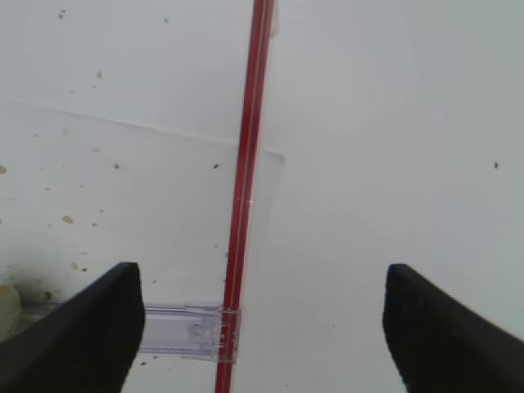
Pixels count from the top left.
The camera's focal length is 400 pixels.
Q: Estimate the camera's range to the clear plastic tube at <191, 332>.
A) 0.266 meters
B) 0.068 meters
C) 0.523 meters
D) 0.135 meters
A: A)
